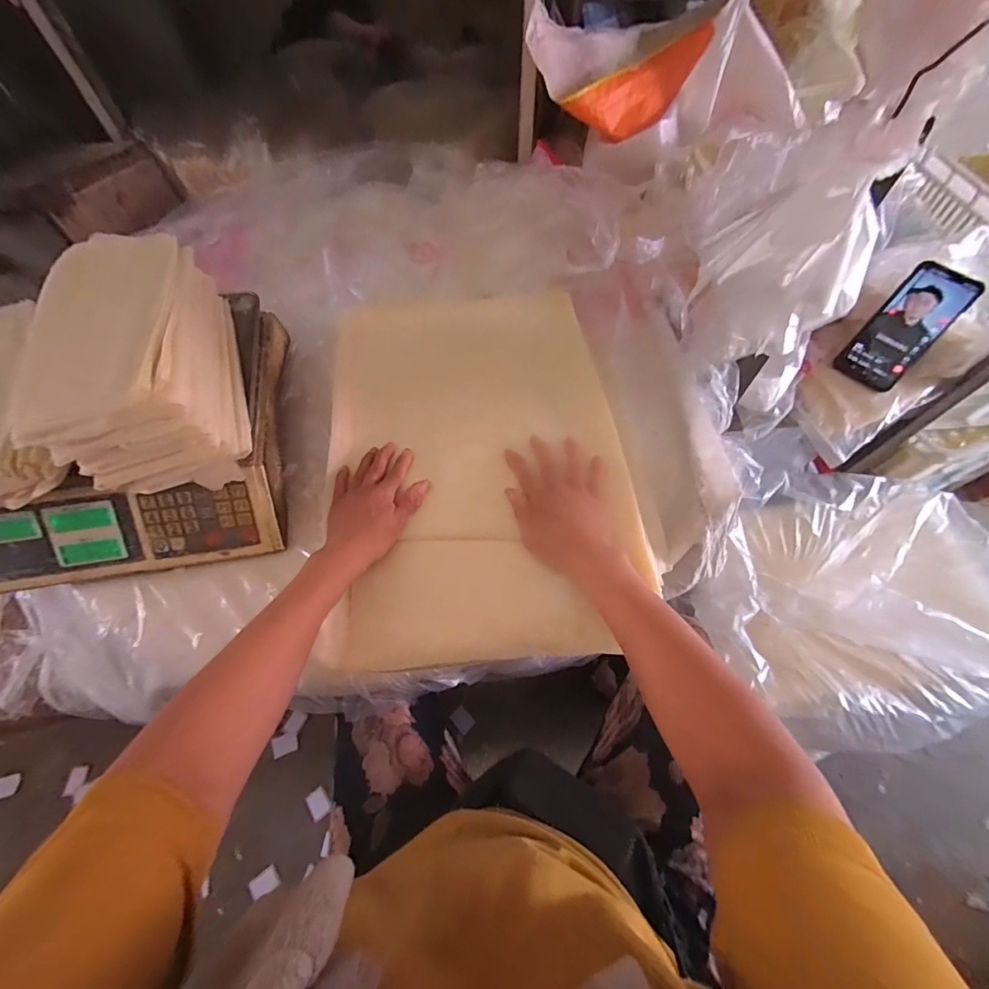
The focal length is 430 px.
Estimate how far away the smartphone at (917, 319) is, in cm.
55.8
